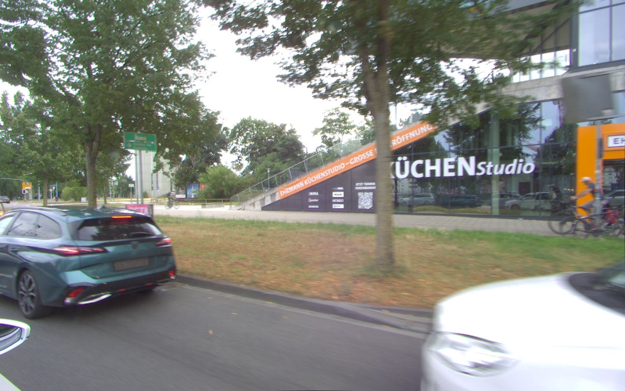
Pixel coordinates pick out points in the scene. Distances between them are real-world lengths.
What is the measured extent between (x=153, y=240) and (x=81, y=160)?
37411 mm

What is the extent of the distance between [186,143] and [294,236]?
6370 millimetres

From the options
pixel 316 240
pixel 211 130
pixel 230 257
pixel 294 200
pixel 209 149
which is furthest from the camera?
pixel 209 149

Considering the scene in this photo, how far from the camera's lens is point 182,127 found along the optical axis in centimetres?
1034

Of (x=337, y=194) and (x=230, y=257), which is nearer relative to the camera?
(x=230, y=257)

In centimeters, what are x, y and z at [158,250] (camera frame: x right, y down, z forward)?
(-234, 72, 485)

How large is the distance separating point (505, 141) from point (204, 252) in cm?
2532

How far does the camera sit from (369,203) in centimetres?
1995

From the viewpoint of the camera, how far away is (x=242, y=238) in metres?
10.3

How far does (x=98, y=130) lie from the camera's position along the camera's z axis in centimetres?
1084

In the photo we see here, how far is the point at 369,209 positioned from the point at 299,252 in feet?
41.1

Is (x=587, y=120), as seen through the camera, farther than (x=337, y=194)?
No

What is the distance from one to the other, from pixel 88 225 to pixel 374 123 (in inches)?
183

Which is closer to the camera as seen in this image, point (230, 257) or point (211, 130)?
point (230, 257)

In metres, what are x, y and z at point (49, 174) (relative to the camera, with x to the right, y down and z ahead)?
(-25.82, -2.59, 31.33)

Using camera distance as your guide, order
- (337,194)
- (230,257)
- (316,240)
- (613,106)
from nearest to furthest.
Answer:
(613,106) → (230,257) → (316,240) → (337,194)

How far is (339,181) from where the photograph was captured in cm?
2117

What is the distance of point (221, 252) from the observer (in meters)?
8.17

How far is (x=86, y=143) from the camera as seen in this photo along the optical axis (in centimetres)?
1087

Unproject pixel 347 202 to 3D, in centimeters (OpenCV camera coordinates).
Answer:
(225, 9, 2084)

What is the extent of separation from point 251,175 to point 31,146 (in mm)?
33920

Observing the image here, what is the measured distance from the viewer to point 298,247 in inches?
342

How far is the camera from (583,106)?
4073 millimetres
